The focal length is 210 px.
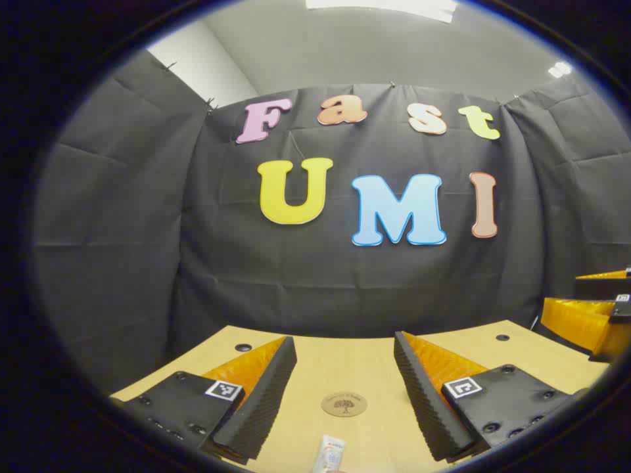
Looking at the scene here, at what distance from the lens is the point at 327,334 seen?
871 millimetres

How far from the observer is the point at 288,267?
0.931m

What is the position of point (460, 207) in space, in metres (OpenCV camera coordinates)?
(0.683, -0.163, 0.820)

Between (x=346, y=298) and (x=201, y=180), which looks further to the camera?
(x=201, y=180)

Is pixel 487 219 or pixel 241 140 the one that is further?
pixel 241 140

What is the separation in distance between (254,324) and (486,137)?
5.726 feet

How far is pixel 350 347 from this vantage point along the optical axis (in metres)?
0.618

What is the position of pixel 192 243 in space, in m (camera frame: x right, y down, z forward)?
(-0.676, 0.037, 1.013)

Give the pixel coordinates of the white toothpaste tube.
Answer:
(328, 453)

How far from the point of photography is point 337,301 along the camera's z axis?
2.896 ft

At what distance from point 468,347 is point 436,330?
34.2 centimetres

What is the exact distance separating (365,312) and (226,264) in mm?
712

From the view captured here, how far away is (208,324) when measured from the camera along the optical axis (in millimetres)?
969

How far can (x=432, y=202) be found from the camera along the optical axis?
846 mm

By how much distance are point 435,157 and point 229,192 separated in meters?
1.069

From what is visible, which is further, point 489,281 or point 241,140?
point 241,140

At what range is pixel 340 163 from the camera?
3.105ft

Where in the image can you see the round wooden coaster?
(344, 403)

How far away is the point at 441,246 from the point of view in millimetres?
826
